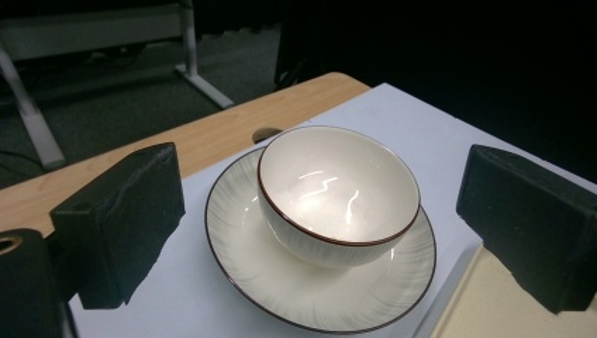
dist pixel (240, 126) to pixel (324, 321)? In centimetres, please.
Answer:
The distance is about 27.5 cm.
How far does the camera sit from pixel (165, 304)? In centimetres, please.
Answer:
20.3 cm, roughly.
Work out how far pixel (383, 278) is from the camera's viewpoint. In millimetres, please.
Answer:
Close to 233 mm.
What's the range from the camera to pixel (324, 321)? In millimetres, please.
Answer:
The depth is 192 mm.
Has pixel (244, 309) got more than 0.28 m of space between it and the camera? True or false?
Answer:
False.
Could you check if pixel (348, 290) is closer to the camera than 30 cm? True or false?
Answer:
True.
